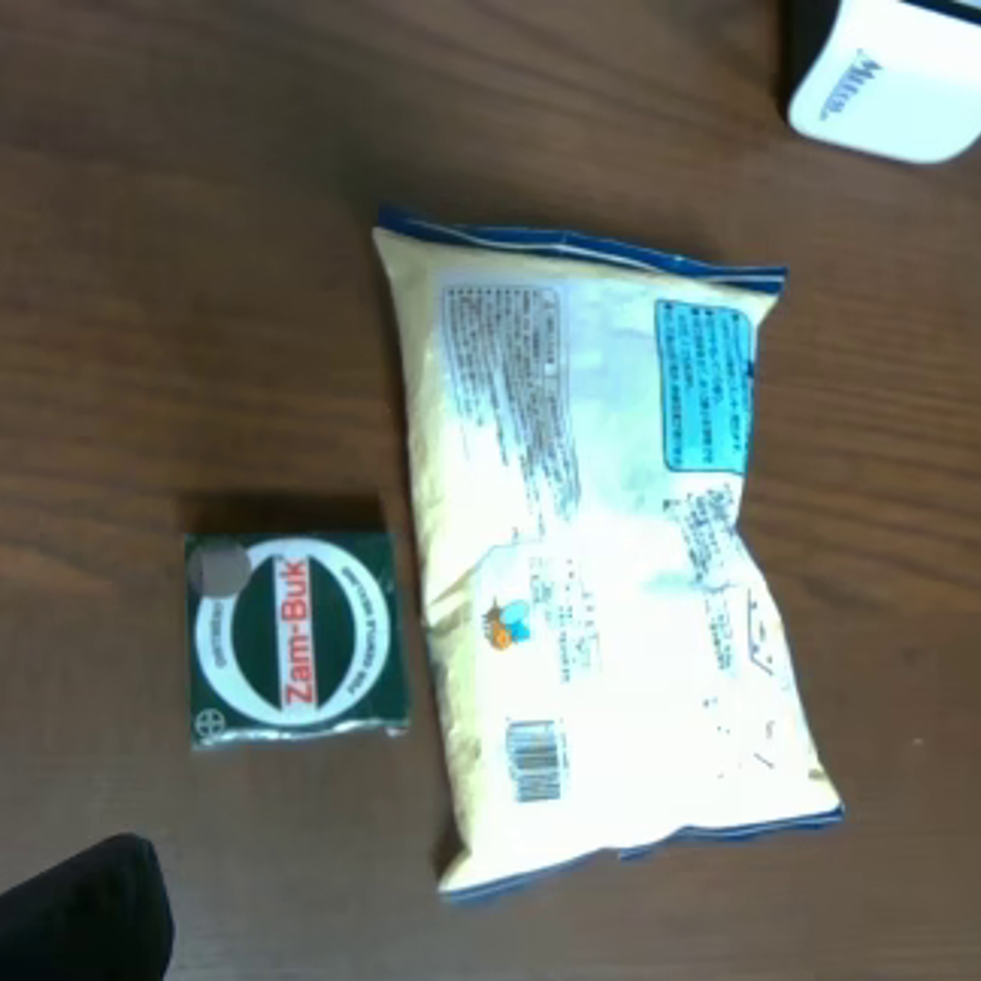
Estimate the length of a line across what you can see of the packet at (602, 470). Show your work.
Real size ≈ 19.4 cm
Edge pixels: (578, 236), (641, 844)
Size in the image = sqrt((641 - 578)^2 + (844 - 236)^2) = 611 px
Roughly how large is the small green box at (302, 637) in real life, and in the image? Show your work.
Real size ≈ 6.0 cm
Edge pixels: (191, 642), (400, 633)
Size in the image = sqrt((400 - 191)^2 + (642 - 633)^2) = 209 px
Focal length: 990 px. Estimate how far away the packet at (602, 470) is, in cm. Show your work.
Depth = focal length * real size / size in the image = 990 * 19.4 / 611 = 31.4 cm
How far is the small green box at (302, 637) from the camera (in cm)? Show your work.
Depth = focal length * real size / size in the image = 990 * 6.0 / 209 = 28.4 cm
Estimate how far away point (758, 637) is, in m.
0.306
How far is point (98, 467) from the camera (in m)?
0.305
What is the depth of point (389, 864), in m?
0.315
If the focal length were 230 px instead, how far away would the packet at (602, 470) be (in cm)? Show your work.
Depth = focal length * real size / size in the image = 230 * 19.4 / 611 = 7.3 cm
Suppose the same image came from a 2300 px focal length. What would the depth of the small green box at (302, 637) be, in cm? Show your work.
Depth = focal length * real size / size in the image = 2300 * 6.0 / 209 = 66.0 cm
